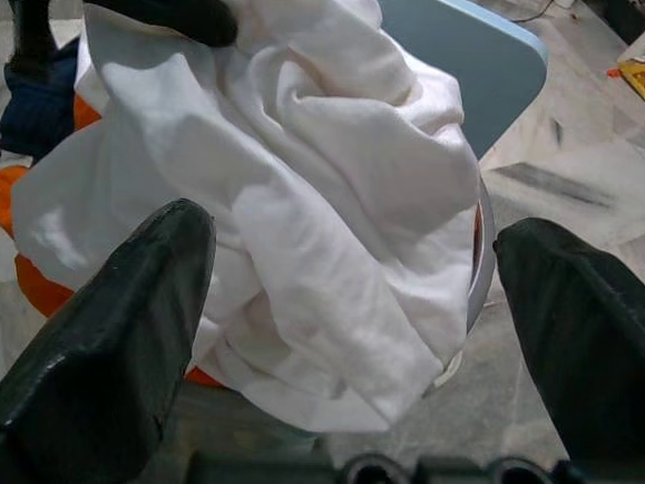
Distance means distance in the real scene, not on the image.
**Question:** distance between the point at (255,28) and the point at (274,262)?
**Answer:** Looks like 10.1 centimetres.

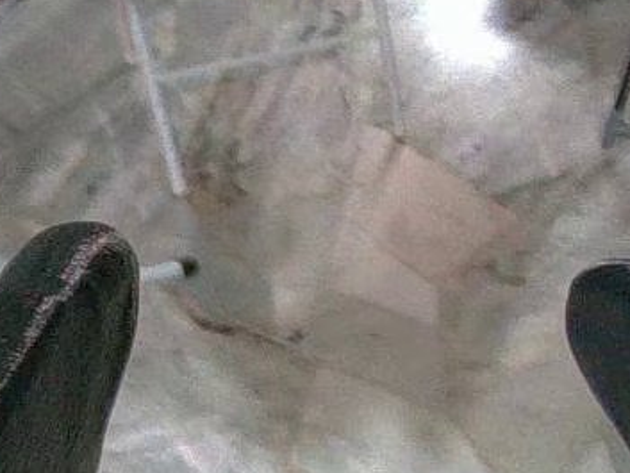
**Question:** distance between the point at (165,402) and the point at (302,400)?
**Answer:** Looks like 17.5 centimetres.

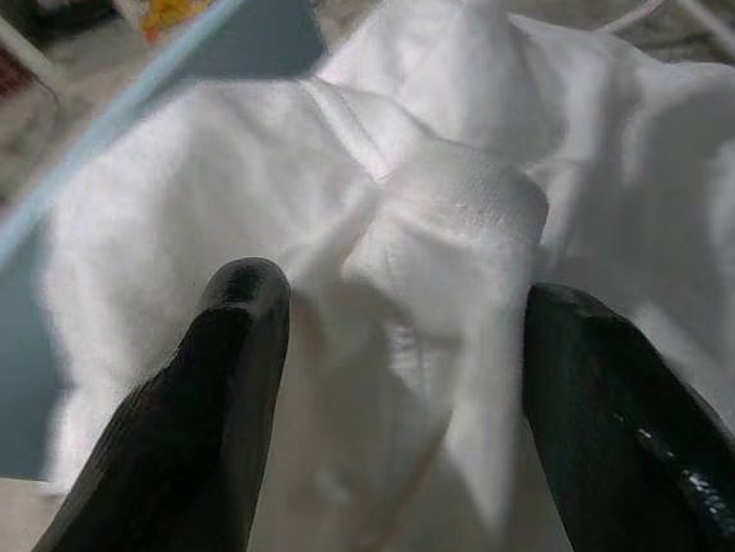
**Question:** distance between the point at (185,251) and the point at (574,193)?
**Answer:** Looks like 9.1 centimetres.

